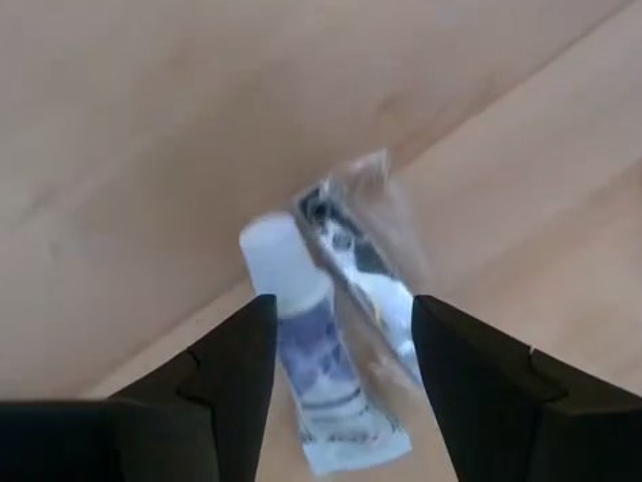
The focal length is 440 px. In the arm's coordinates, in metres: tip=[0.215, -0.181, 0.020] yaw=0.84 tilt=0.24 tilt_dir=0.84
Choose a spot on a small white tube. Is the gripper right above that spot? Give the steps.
Small white tube: pixel (307, 349)
Going straight down, the gripper lands at: (330, 291)
Gap right in the image ≈ -0.007 m
Gap up in the image ≈ -0.018 m
Image right, in the arm's axes = (cos(yaw), sin(yaw)) = (cos(0.84), sin(0.84)) = (0.667, 0.745)
Image up, in the arm's axes = (-sin(yaw), cos(yaw)) = (-0.745, 0.667)
Move = gap right × image right + gap up × image up = -0.007 × (0.667, 0.745) + (-0.018) × (-0.745, 0.667) = (0.009, -0.017) m
Target = tip + move = (0.215, -0.181) + (0.009, -0.017) = (0.224, -0.198) m
Length of the move = √(0.009² + (-0.017)²) = 0.019 m
Lined up (within 0.02 m)? 0.019 < 0.02, so yes
